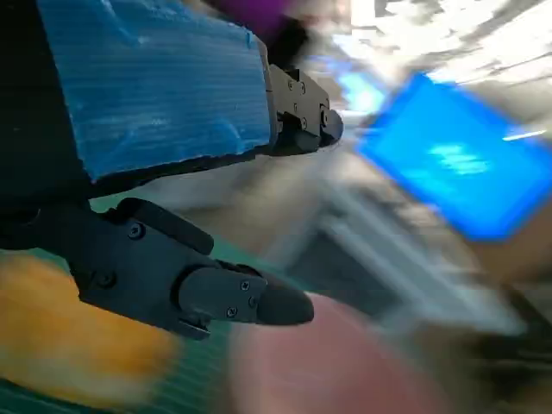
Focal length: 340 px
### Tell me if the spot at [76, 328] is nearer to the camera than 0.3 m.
Yes.

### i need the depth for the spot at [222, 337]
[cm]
29.1

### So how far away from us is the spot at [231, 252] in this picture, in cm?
42.4

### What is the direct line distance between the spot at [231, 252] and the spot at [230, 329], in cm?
13.3

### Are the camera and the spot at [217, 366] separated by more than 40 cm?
No.

